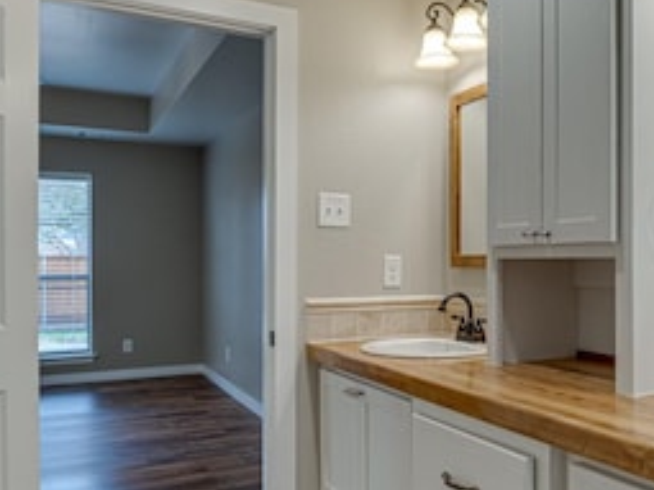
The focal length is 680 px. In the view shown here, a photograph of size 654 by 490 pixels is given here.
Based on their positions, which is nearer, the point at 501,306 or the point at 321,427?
the point at 501,306

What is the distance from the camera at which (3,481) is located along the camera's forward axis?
2124 millimetres

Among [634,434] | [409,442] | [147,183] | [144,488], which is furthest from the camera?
[147,183]

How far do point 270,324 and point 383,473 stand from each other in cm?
75

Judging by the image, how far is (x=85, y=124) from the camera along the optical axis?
6357 millimetres

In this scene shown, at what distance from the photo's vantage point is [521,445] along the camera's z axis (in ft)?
4.48

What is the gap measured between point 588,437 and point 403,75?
192 cm

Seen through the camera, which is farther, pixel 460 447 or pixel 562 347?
pixel 562 347

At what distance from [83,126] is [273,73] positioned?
4.25 meters

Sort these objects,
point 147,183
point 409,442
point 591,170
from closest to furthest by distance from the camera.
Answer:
point 591,170 < point 409,442 < point 147,183

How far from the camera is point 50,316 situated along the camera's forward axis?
6995mm

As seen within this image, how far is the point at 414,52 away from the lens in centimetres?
282

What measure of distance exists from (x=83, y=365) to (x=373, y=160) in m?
5.10

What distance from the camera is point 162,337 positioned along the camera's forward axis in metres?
7.27

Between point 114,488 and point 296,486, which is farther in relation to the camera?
point 114,488

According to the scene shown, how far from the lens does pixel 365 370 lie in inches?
82.4

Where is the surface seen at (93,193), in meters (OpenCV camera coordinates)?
(-2.16, -0.48, 7.11)

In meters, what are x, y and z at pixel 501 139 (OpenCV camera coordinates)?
(0.51, -0.30, 1.90)

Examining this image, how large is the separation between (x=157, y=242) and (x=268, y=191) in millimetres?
4944

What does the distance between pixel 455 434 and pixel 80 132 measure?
5.78m

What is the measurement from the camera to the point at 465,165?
2.68 meters

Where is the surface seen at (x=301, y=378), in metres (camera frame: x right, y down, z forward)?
(-0.07, 0.50, 2.57)

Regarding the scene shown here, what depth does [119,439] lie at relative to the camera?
4.75m
